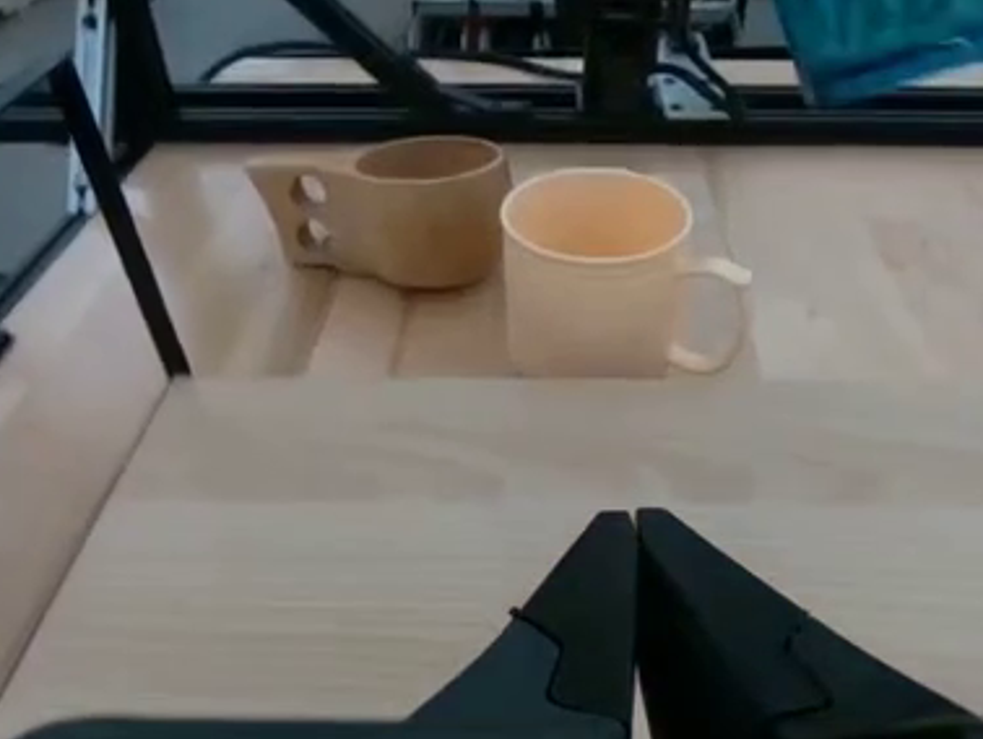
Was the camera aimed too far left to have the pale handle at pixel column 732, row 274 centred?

Yes

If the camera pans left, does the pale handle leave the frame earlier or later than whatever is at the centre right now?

Earlier

